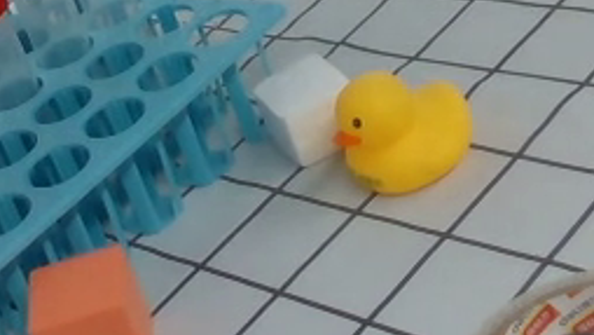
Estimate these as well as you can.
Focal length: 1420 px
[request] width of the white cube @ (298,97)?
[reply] ~3.6 centimetres.
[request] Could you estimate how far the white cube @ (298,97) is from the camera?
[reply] ~55.8 centimetres.
